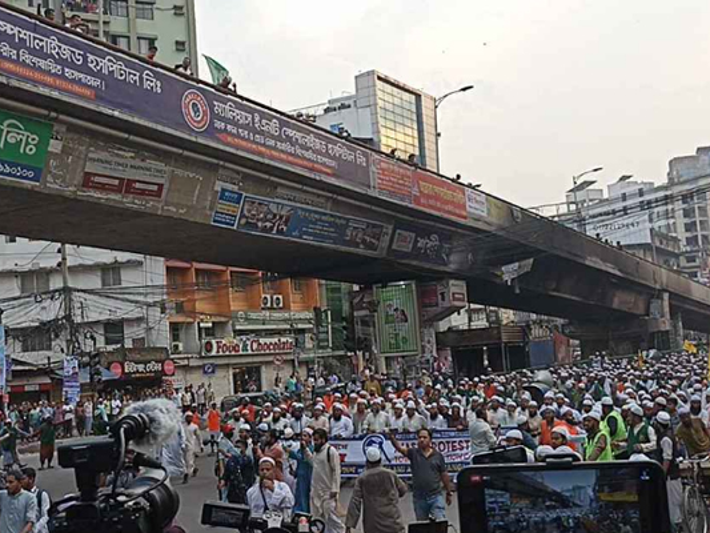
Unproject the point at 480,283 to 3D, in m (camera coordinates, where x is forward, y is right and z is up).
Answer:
(42.32, 5.78, -0.77)

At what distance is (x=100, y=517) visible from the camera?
3975 mm

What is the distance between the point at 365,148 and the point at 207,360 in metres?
26.6

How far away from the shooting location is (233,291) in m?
52.7

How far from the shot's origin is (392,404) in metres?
19.8

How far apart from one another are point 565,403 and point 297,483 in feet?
25.6

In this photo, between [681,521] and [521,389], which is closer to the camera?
[681,521]

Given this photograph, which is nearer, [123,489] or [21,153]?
[123,489]

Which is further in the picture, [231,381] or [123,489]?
[231,381]

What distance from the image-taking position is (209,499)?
17.0m

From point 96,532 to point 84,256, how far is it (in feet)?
159

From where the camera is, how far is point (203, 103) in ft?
65.9

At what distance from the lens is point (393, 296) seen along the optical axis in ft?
119

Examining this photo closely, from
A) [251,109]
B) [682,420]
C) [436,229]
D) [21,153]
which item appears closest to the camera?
[682,420]

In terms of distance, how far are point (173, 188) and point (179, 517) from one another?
8416 millimetres

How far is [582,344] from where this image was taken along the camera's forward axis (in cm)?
6540

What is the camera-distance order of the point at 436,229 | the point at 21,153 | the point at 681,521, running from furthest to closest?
the point at 436,229 > the point at 21,153 > the point at 681,521

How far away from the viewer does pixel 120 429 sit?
4137mm

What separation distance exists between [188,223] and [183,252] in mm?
4191

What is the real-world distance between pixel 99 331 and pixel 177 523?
37990 millimetres

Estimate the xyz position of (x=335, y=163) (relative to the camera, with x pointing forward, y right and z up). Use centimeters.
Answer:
(2486, -54, 278)

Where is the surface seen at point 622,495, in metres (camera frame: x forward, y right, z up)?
(5.06, 1.49, -1.27)

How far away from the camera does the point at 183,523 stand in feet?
47.0
